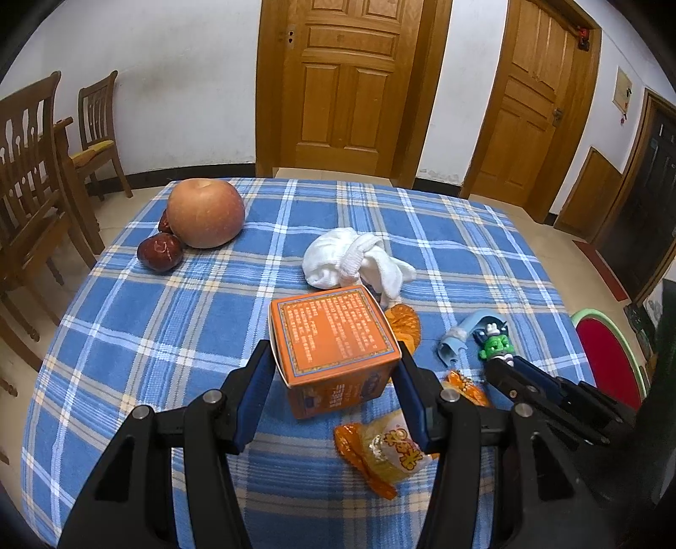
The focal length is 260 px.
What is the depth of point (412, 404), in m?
0.078
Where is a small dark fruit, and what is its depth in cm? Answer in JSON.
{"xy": [160, 252], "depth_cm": 18.8}
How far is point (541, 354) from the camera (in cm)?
17.7
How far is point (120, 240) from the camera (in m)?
0.228
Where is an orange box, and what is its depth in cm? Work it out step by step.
Position in the image: (336, 353)
Opposite edges: (276, 362), (391, 331)
Apparent size = sqrt((391 - 276)^2 + (362 - 331)^2) = 119 px
True size: about 4.9 cm
Depth = focal length * true size / apparent size = 260 * 4.9 / 119 = 10.7 cm
